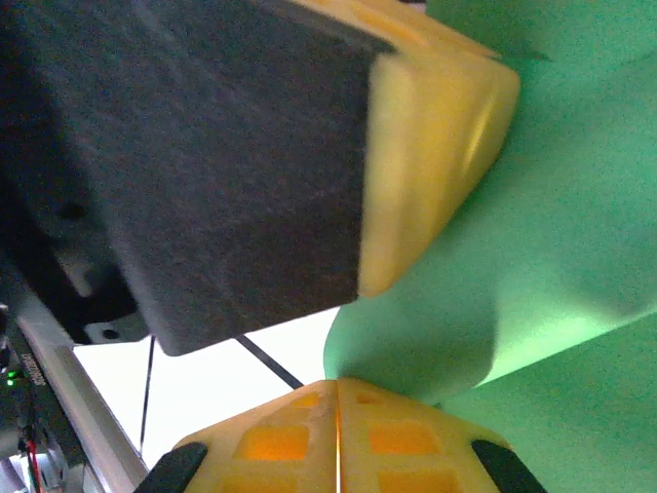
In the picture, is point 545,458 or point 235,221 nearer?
point 235,221

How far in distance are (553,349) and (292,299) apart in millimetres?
46

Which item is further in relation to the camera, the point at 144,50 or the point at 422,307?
the point at 422,307

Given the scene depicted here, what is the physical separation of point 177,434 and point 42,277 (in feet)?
0.440

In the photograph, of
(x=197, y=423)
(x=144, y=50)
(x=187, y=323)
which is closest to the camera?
(x=144, y=50)

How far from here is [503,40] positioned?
0.234 feet

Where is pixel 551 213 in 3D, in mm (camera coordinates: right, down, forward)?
(37, -6, 67)

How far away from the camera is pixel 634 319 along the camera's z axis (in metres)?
0.062

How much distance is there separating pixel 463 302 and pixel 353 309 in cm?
2.7

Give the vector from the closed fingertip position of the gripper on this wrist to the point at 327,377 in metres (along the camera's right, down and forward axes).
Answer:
(-0.002, -0.003, 0.008)

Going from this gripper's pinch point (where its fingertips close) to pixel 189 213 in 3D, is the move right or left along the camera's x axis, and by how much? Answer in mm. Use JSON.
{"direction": "left", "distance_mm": 18}

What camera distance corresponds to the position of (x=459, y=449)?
61 millimetres

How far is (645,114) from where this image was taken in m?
0.059

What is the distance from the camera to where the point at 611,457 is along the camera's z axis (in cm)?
6.5

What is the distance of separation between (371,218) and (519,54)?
0.045 meters

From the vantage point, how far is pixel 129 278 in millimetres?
54

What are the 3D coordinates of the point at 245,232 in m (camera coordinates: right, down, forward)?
(-0.010, -0.002, 0.050)

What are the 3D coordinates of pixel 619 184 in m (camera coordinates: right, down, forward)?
(0.045, -0.010, 0.061)

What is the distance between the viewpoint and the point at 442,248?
7.7 centimetres

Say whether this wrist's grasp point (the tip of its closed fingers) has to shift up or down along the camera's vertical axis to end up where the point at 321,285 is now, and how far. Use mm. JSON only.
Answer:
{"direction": "up", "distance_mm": 29}

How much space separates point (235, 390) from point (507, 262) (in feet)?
0.335

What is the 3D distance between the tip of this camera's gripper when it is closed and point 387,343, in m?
0.020

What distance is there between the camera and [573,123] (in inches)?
2.56

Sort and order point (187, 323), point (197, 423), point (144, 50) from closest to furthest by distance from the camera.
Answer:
point (144, 50) < point (187, 323) < point (197, 423)

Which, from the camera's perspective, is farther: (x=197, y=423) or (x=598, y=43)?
(x=197, y=423)

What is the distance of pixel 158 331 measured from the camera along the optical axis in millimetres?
62
